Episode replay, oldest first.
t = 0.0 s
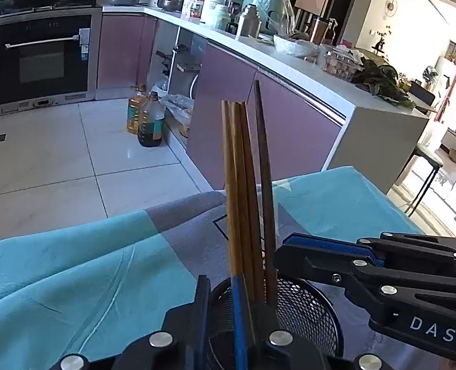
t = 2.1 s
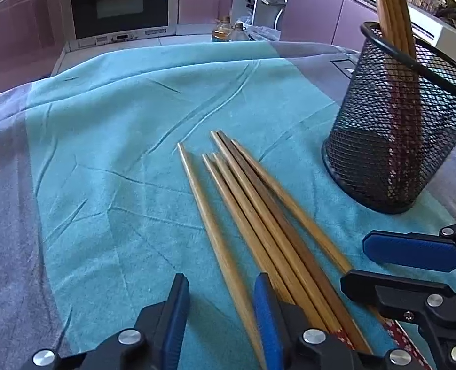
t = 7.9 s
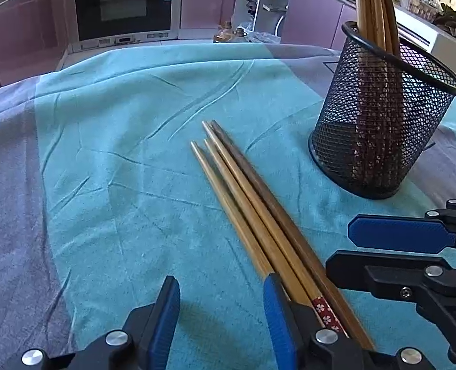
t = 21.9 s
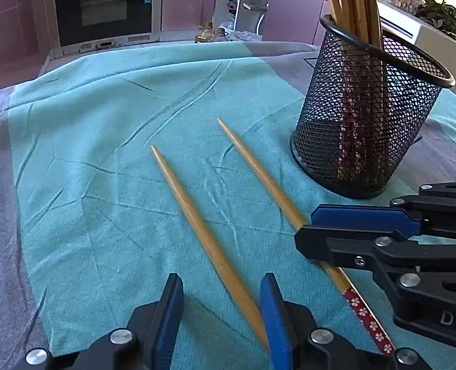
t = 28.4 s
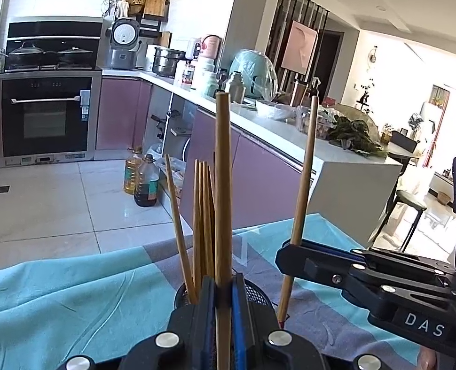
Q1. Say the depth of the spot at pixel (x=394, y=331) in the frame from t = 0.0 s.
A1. about 10 cm

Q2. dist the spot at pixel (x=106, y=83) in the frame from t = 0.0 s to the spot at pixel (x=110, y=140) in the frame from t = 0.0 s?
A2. about 69 cm

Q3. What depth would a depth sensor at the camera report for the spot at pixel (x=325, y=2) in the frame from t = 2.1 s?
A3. about 93 cm

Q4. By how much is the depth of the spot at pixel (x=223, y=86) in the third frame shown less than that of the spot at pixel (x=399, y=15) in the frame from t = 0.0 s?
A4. 340 cm

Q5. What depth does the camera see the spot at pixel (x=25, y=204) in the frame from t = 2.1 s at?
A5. about 14 cm

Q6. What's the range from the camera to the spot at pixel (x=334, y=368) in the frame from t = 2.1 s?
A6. about 6 cm

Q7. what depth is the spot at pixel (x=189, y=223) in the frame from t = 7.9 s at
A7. about 15 cm

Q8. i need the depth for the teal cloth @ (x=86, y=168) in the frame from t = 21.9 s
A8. about 16 cm

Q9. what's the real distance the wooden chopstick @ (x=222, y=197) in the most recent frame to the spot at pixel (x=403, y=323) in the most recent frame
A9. about 10 cm

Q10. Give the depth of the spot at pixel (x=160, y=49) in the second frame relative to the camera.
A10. about 26 cm

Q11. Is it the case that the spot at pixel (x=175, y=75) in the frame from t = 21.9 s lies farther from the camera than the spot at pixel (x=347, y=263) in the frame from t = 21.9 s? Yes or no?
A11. yes

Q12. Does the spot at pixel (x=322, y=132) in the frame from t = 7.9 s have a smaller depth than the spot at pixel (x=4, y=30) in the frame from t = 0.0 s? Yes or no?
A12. yes

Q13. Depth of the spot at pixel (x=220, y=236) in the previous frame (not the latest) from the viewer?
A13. about 14 cm

